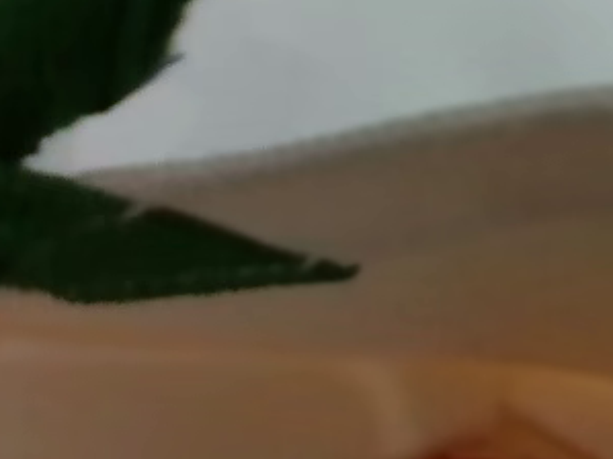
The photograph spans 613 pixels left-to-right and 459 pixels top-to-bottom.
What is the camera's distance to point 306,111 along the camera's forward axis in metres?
0.398

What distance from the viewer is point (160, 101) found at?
384 mm

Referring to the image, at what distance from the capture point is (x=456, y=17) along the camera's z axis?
1.506ft

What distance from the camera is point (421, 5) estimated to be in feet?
1.502

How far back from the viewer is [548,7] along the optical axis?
0.480 meters

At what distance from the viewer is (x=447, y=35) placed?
44.9 cm

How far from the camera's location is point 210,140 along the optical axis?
378 millimetres
